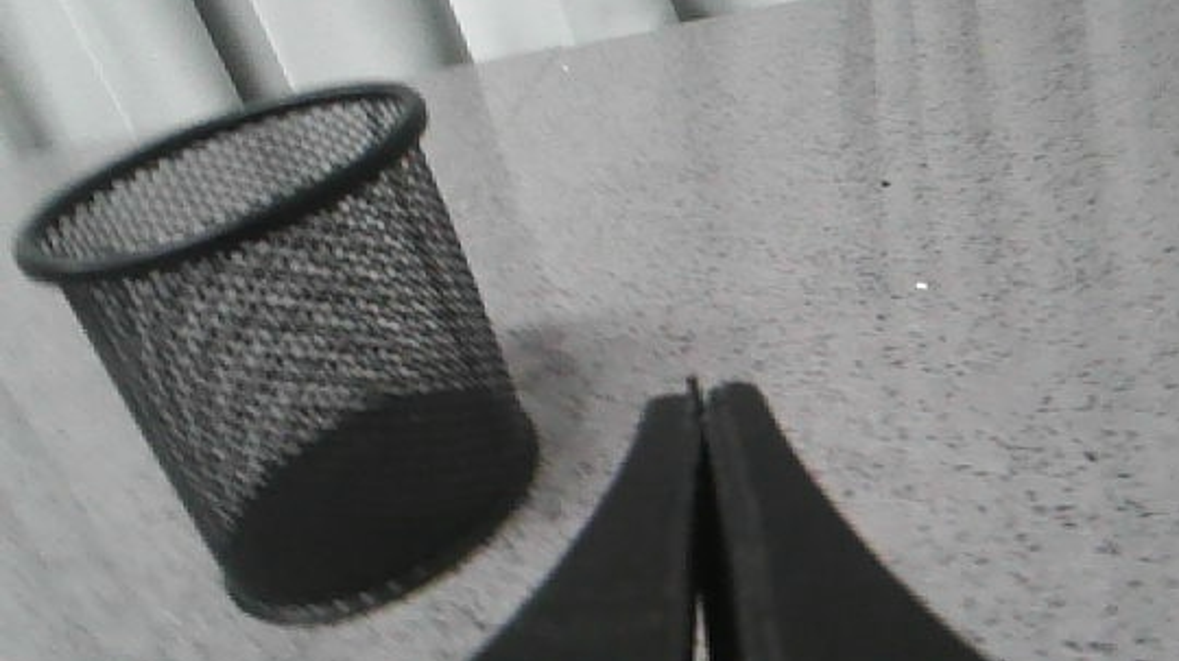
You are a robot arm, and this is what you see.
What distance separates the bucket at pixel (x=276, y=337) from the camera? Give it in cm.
21.9 centimetres
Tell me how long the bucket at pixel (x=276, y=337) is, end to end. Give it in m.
0.126 metres
